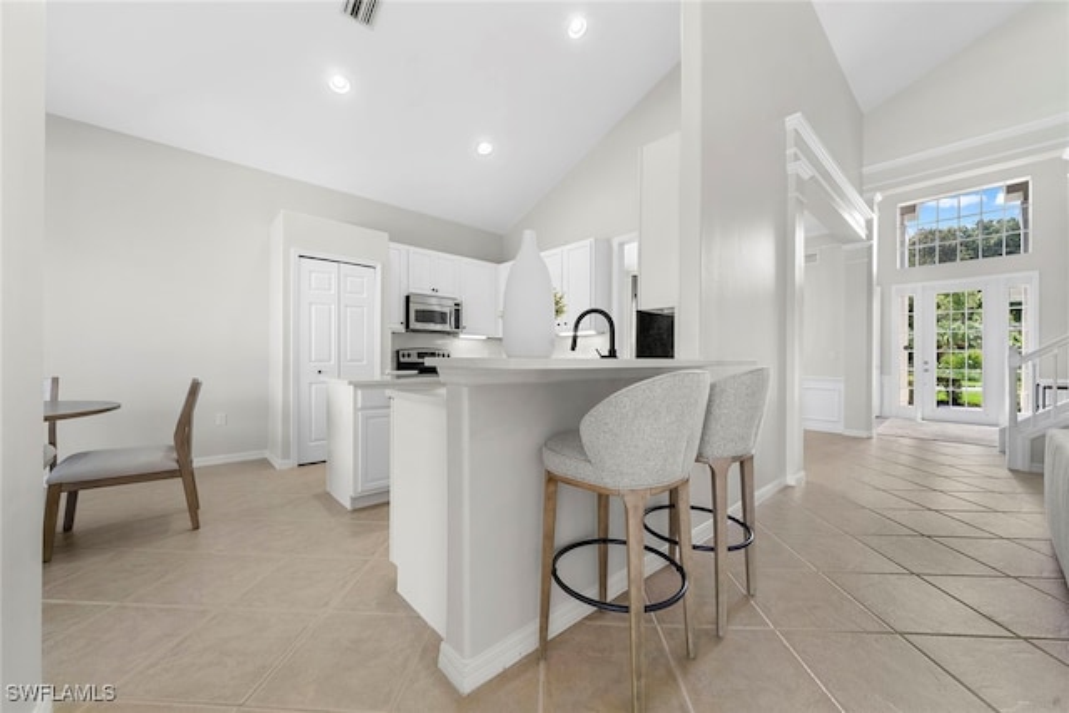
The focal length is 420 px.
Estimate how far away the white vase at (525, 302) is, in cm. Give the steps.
Endpoints: (529, 230), (528, 358)
True size ~ 37.8 cm
Size in pixels = sqrt((529 - 528)**2 + (358 - 230)**2) = 128 px
Depth = focal length * true size / size in pixels = 420 * 37.8 / 128 = 124.0 cm
